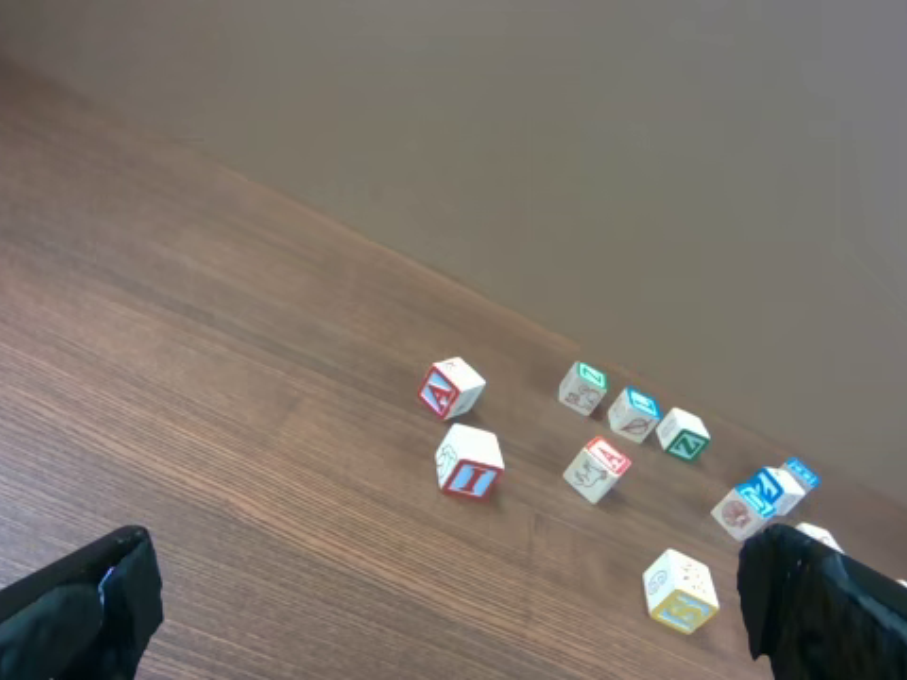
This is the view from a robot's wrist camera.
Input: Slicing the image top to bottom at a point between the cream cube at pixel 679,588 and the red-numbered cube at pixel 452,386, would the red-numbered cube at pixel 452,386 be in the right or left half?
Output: left
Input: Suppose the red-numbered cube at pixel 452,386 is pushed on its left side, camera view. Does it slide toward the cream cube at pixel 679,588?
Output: yes
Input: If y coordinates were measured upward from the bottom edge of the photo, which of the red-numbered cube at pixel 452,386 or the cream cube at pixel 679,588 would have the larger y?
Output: the red-numbered cube
